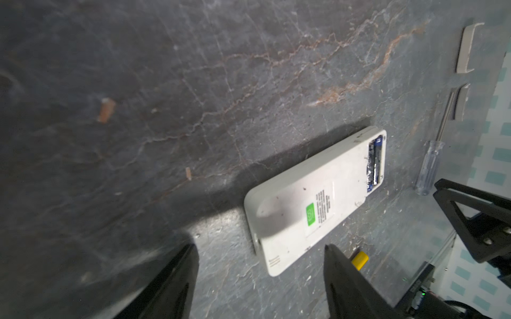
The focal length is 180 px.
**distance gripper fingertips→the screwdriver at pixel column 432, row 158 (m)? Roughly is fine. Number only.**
0.30

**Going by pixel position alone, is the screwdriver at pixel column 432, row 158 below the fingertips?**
no

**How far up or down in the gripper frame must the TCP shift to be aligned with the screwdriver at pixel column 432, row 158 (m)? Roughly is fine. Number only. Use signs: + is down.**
0.03

